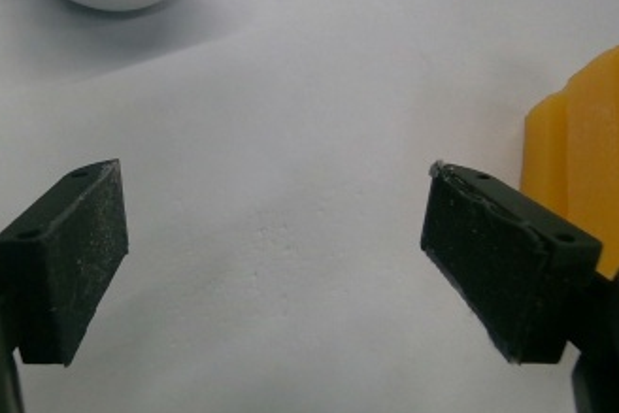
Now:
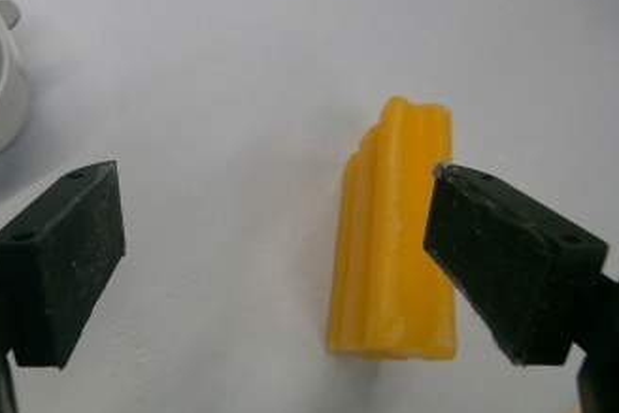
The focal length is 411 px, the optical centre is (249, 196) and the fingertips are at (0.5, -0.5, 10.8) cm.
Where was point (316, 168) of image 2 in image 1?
[494, 109]
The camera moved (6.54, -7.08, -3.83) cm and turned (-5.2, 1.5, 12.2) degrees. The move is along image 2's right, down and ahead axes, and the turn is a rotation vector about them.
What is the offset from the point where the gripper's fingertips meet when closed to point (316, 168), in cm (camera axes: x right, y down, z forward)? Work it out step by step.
In image 1: (494, 109)
Lens distortion: small
Without the rotation = (494, 109) rotated by (5.2, -1.5, -12.2) degrees = (459, 21)
Parallax in y = 21 - 168 = -147 px
Pixels from centre = 21 - 196 = -175 px
Depth = (focal length × move down - pixels from centre × move ahead) / parallax = (411 × (-7.08) - (-175) × (-3.83)) / (-147) = (-2909.88 - 670.25) / (-147) = -3580.13 / (-147) = 24.4 cm
Right of the camera = (x - centre x) × depth / focal length = (316 - 249) × 24.4 / 411 = 4.0 cm
Down from the camera = (y - centre y) × depth / focal length = (168 - 196) × 24.4 / 411 = -1.7 cm
From the fingertips = (right, down, depth) - fingertips = (4.0, -1.7, 24.4) - (0.5, -0.5, 10.8) = (3.5, -1.2, 13.6) cm
Between the fingers? no
